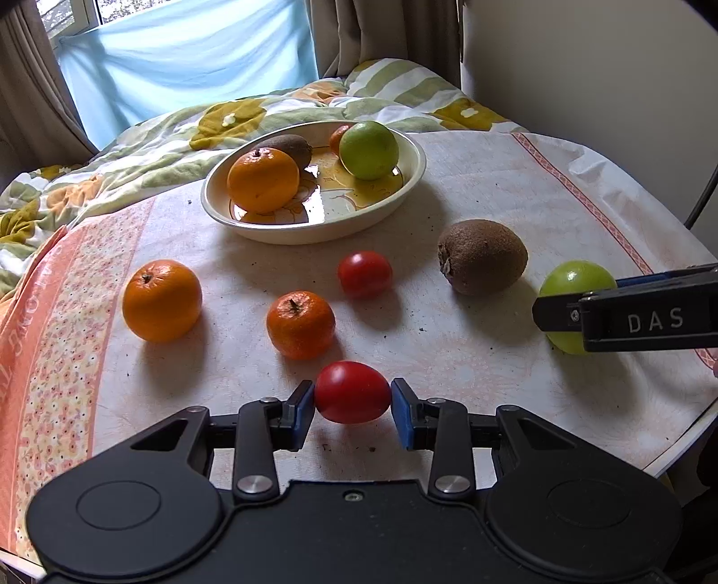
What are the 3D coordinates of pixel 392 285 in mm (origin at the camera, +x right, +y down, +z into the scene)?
(26, -18, 221)

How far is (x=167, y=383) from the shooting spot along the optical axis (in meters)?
0.188

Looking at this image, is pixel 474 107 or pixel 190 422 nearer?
pixel 190 422

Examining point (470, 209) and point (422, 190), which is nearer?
point (470, 209)

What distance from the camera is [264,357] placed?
0.195 metres

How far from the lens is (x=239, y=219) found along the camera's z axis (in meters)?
0.271

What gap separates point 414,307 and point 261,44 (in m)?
1.503

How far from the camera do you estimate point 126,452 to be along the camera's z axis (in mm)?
63

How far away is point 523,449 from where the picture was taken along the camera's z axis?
7.1cm

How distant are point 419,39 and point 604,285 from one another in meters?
1.401

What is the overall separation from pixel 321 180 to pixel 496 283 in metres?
0.192

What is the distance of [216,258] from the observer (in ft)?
0.834

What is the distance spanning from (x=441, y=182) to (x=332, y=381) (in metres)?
0.236

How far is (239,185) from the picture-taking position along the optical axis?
0.242 metres

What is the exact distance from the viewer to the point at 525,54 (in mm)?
731

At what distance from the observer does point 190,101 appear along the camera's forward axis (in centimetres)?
115.7

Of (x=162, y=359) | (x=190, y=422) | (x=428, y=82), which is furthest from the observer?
(x=428, y=82)

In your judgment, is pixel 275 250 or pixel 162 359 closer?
pixel 162 359

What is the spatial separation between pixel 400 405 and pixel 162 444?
0.084 m

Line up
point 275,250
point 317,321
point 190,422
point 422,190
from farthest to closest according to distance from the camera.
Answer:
1. point 422,190
2. point 275,250
3. point 317,321
4. point 190,422

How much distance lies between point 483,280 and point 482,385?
6.1 cm

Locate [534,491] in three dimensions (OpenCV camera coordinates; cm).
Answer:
(3.7, 3.7, 5.4)

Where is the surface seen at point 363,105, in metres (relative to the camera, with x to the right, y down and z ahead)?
(0.027, -0.552, 0.775)
